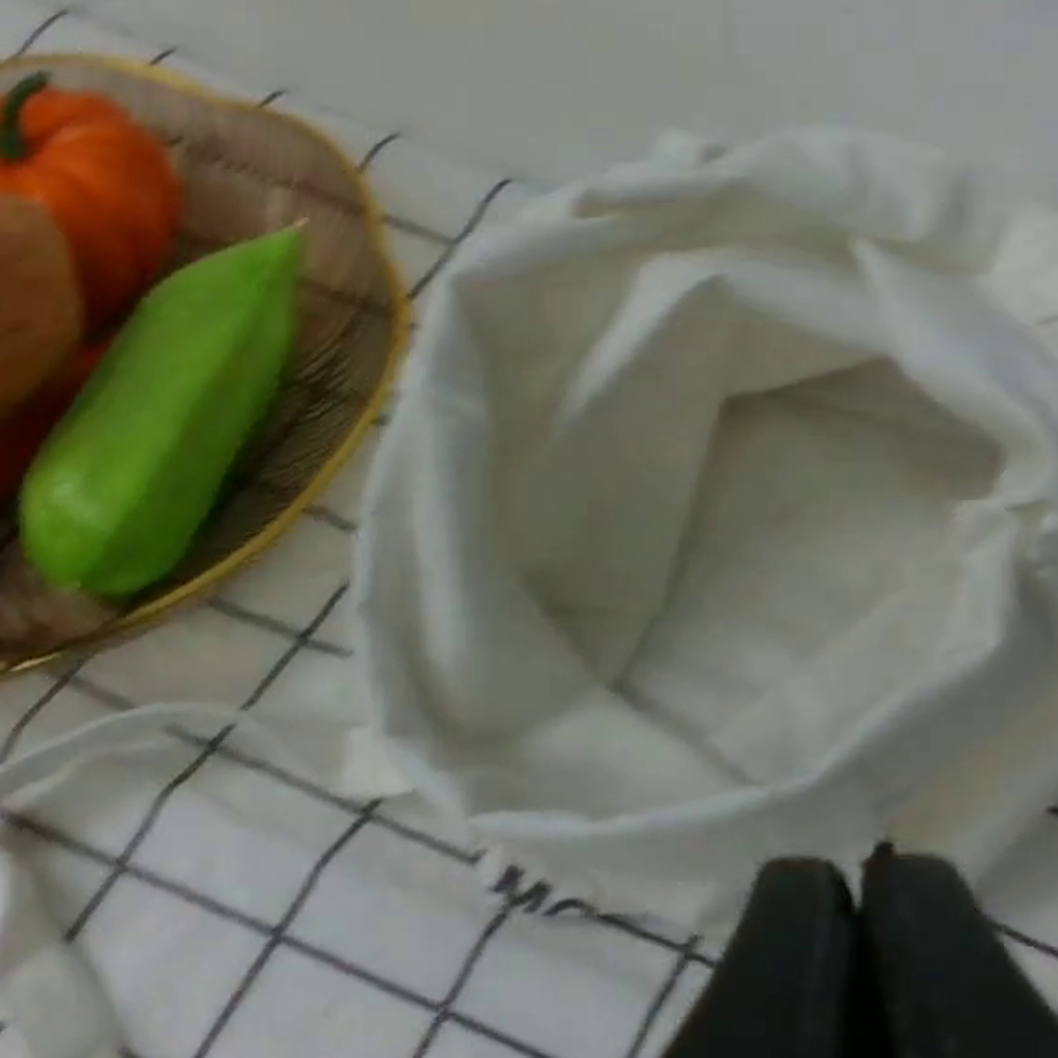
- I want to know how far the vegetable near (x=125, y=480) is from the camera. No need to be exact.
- about 45 centimeters
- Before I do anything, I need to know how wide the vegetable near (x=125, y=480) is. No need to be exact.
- about 4 centimeters
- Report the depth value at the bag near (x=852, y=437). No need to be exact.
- about 52 centimeters
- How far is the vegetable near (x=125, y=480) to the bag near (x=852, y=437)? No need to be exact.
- about 21 centimeters
